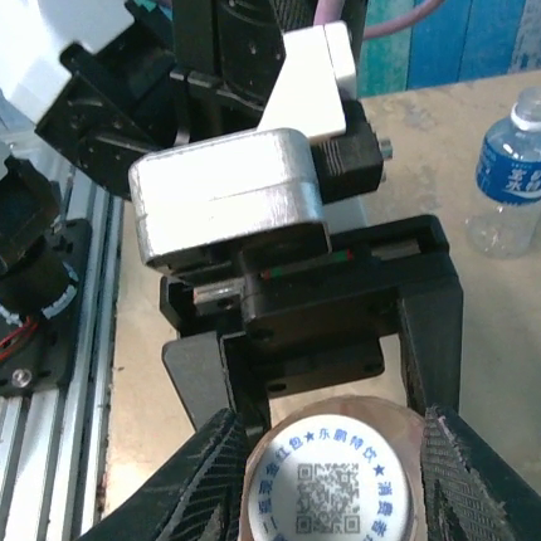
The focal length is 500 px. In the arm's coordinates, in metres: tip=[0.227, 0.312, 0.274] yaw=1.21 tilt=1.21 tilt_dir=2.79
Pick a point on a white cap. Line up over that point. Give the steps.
White cap: at (327, 512)
Where the gripper would land: (332, 431)
Offset right in the image ≈ -0.001 m
Offset up in the image ≈ -0.015 m
Image right, in the arm's axes = (cos(yaw), sin(yaw)) = (cos(1.21), sin(1.21)) = (0.353, 0.936)
Image up, in the arm's axes = (-sin(yaw), cos(yaw)) = (-0.936, 0.353)
Move = offset right × image right + offset up × image up = -0.001 × (0.353, 0.936) + (-0.015) × (-0.936, 0.353) = (0.014, -0.006) m
Goal = tip + move = (0.227, 0.312) + (0.014, -0.006) = (0.241, 0.306) m
Distance to move = √(0.014² + (-0.006)²) = 0.015 m
Already lined up (within 0.02 m)? 0.015 < 0.02, so yes
